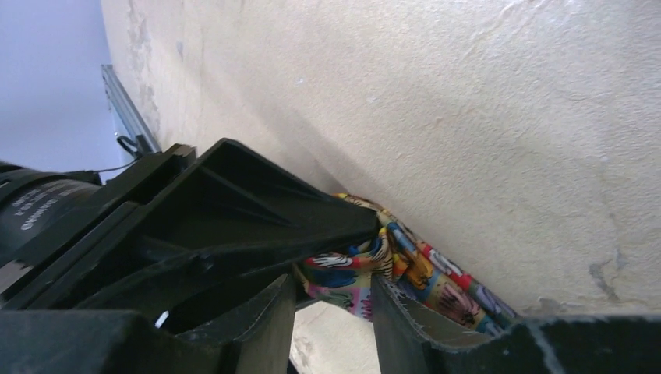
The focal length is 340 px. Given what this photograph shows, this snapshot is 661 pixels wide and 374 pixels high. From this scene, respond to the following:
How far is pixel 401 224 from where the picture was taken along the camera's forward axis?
15.2 cm

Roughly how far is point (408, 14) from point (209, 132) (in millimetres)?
235

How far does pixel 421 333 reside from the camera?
0.250 ft

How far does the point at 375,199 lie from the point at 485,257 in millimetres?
56

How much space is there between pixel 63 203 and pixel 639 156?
18.3 centimetres

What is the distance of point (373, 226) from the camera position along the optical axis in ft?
0.494

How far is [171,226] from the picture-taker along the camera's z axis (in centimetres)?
12.7

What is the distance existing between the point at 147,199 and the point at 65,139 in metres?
0.709

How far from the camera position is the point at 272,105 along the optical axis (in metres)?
0.210

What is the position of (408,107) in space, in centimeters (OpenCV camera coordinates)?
(2.8, -3.3, 13.2)

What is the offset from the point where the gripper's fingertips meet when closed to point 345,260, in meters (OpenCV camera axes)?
(0.006, -0.006, 0.001)

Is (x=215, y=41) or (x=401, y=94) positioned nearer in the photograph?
(x=401, y=94)

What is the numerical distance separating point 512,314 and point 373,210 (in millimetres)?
68

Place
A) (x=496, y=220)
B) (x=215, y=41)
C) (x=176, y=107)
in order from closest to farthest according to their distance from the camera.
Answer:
(x=496, y=220), (x=215, y=41), (x=176, y=107)

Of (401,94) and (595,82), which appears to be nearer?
(595,82)

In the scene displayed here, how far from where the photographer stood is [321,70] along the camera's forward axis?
166mm

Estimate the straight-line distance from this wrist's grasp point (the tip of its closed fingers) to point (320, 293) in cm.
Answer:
1.7

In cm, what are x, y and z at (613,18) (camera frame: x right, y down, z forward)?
(6.5, -4.1, 7.9)

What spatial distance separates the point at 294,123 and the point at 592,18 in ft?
0.474

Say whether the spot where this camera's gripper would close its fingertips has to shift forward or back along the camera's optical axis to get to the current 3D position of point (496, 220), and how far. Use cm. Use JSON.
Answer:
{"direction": "back", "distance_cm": 2.9}

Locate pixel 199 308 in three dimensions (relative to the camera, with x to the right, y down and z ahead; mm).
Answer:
(-61, 52, 150)

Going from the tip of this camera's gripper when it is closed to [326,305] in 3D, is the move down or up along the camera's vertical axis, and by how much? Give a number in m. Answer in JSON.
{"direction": "down", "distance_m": 0.041}

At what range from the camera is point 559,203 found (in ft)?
0.327

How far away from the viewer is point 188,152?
5.92 inches

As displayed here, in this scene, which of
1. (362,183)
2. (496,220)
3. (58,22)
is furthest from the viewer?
(58,22)

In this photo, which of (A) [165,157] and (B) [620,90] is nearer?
(B) [620,90]

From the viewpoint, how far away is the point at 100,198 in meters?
0.121
